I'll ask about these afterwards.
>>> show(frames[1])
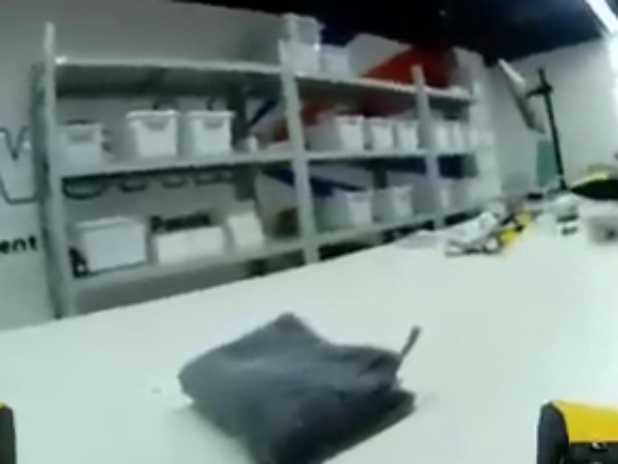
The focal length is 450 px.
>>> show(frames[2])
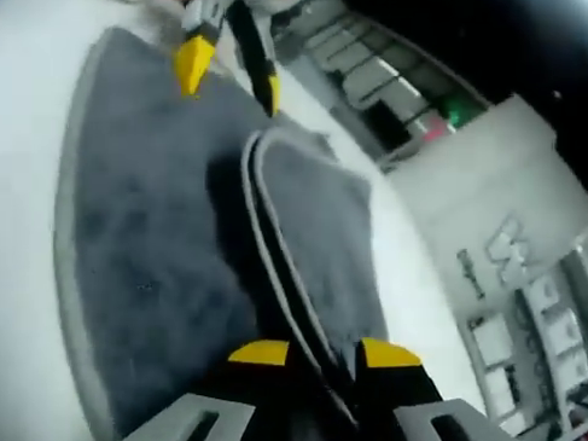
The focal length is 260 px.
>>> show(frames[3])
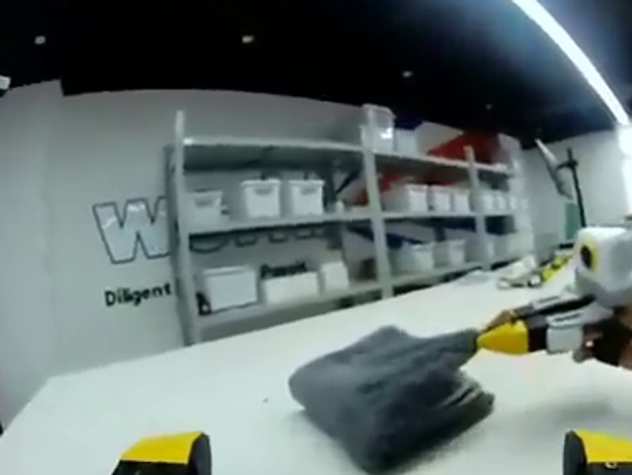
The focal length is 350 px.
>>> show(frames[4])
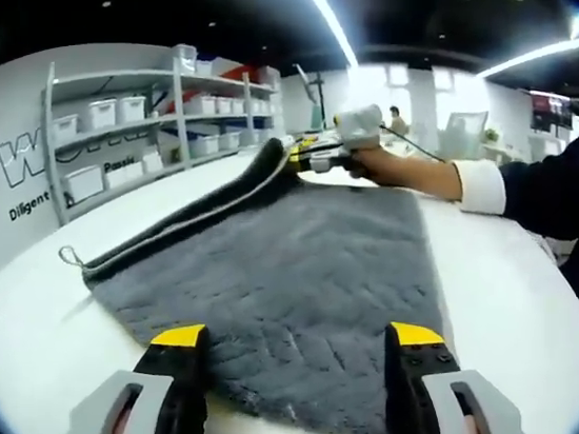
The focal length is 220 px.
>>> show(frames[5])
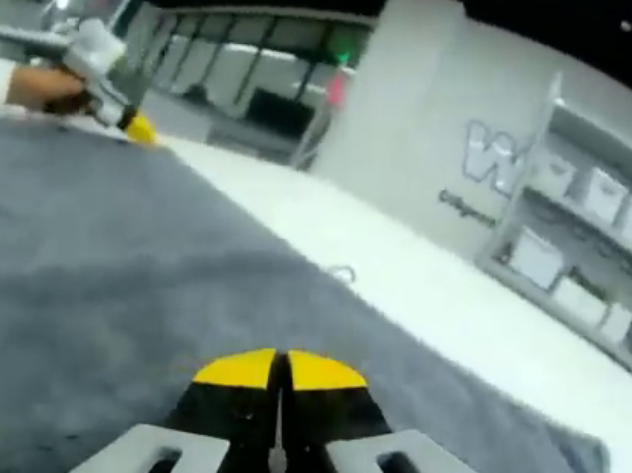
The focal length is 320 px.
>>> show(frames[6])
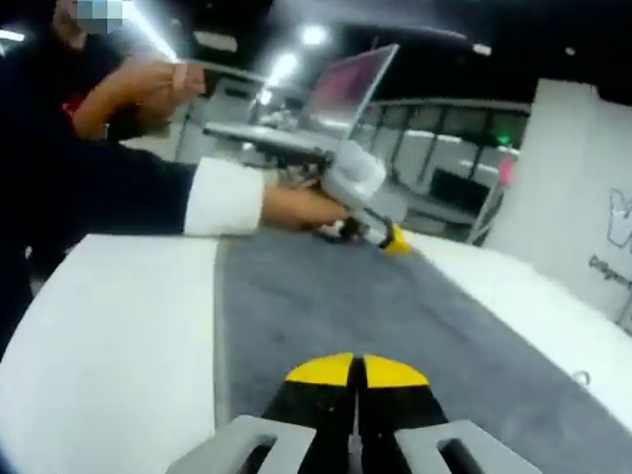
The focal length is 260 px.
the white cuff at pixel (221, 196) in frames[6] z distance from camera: 0.29 m
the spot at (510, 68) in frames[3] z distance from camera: 3.21 m
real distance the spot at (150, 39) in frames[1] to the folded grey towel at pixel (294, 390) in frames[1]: 3.15 m
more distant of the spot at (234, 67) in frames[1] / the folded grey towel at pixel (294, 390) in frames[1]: the spot at (234, 67) in frames[1]
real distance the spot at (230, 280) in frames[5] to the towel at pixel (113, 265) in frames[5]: 0.09 m
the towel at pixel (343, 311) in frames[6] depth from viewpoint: 0.23 m
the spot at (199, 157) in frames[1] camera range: 2.36 m
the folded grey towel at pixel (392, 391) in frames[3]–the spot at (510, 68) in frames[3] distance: 4.11 m
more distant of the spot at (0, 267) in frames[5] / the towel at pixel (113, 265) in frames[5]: the towel at pixel (113, 265) in frames[5]
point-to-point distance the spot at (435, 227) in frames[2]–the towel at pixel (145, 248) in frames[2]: 2.73 m
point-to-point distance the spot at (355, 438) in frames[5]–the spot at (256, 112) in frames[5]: 3.91 m
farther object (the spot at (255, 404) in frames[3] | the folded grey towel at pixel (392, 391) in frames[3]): the spot at (255, 404) in frames[3]
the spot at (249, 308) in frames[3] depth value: 2.37 m
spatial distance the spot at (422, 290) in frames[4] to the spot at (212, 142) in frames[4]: 3.23 m
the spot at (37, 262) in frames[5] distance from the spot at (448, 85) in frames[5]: 2.92 m
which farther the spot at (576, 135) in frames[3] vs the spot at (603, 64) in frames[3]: the spot at (576, 135) in frames[3]
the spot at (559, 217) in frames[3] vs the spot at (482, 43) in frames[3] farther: the spot at (559, 217) in frames[3]
